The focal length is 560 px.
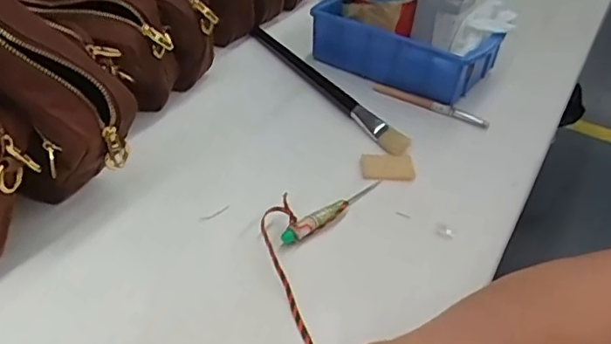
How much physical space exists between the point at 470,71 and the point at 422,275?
26.0 centimetres

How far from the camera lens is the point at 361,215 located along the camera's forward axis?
1.500 ft

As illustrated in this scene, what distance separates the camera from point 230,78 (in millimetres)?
638

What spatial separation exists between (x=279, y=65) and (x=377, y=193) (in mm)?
243

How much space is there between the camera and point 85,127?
0.39 metres

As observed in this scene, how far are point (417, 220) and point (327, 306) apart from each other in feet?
0.39

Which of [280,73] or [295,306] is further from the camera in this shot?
[280,73]

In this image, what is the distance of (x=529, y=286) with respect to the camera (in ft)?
0.96

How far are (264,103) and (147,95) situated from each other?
140 mm

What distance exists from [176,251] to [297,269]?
10.5 centimetres

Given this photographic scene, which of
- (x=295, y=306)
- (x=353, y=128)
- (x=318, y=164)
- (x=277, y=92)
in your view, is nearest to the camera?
(x=295, y=306)

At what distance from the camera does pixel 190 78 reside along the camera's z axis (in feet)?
1.98

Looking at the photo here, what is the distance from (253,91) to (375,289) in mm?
301

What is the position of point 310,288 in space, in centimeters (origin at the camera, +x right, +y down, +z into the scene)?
(0.3, 8.2, 39.1)

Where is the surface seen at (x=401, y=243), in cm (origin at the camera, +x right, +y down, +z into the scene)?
(7.6, 5.6, 44.0)

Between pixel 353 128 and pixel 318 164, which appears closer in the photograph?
pixel 318 164

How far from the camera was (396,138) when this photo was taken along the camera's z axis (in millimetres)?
537

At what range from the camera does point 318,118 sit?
0.60 metres

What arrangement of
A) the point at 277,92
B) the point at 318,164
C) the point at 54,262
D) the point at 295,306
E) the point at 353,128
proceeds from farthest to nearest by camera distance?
1. the point at 277,92
2. the point at 353,128
3. the point at 318,164
4. the point at 54,262
5. the point at 295,306

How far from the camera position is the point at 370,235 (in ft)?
1.46

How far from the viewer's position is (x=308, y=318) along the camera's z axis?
0.37m

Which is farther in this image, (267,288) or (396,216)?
(396,216)

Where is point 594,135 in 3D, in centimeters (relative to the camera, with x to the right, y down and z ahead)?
(108.7, -13.6, 210.0)
